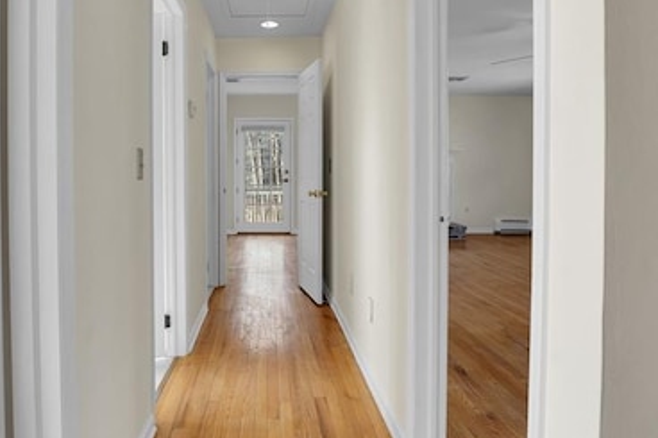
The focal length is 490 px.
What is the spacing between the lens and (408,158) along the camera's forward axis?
6.37 ft

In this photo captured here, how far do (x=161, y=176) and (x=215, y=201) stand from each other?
160 centimetres

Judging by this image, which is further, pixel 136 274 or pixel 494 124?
pixel 494 124

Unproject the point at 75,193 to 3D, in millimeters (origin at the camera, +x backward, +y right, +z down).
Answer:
(-1239, -683, -68)

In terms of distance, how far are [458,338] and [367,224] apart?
4.03 feet

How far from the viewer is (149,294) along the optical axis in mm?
2082

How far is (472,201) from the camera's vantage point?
9681 mm

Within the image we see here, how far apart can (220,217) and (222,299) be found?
797mm

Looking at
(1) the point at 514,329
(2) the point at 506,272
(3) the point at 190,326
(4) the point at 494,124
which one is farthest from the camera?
(4) the point at 494,124

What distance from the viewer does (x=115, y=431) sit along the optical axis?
1592 mm

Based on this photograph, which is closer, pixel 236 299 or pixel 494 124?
pixel 236 299

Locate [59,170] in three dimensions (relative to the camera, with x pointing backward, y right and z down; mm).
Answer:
(-1120, -661, -119)

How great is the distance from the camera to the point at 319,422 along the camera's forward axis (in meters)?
2.26

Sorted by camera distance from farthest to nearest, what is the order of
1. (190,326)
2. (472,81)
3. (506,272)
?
1. (472,81)
2. (506,272)
3. (190,326)

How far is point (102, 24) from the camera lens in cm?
143

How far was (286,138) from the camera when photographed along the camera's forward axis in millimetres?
8917

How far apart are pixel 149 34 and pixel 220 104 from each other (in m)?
2.52

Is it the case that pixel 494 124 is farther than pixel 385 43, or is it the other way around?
pixel 494 124

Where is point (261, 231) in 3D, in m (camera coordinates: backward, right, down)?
(-9.10, -1.30, 0.22)

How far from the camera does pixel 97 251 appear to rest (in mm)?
1421

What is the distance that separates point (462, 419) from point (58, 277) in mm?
1929

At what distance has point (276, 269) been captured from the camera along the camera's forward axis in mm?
5773

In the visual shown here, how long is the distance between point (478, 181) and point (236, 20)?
6670 mm
